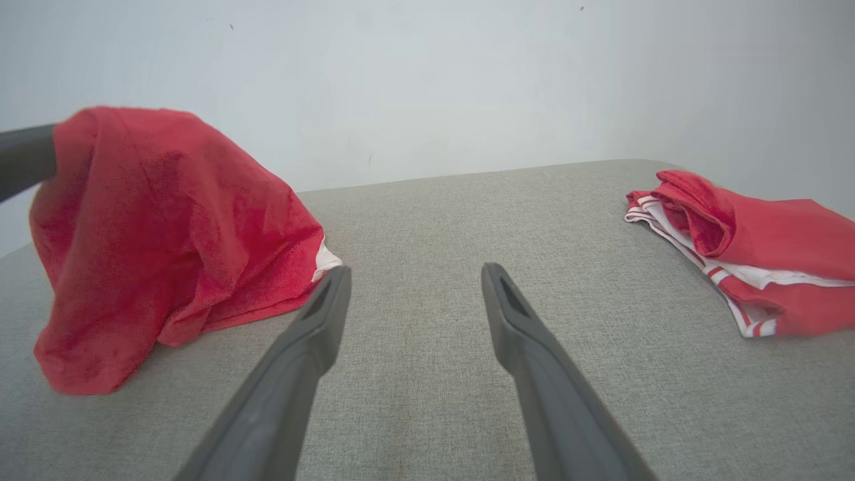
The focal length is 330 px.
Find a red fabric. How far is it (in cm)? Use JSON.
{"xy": [179, 236], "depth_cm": 20.3}
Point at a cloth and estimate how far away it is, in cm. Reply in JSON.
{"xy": [770, 248], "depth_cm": 20.9}
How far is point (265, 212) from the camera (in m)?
0.217
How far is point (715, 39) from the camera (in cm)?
51.1
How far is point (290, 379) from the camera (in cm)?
7.0
